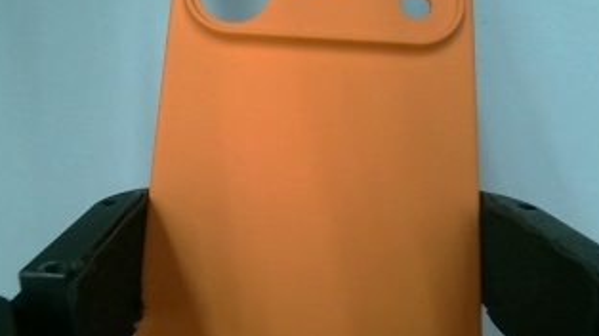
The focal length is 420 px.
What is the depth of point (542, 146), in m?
0.176
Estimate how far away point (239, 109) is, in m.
0.084
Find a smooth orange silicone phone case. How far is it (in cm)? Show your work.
Pixel: (311, 264)
Endpoints: (153, 181), (475, 181)
Size in the image = 475 − 153 = 322 px
True size ≈ 6.4 cm
Depth = focal length × true size ÷ size in the image = 420 × 6.4 ÷ 322 = 8.3 cm
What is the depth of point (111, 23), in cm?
19.6
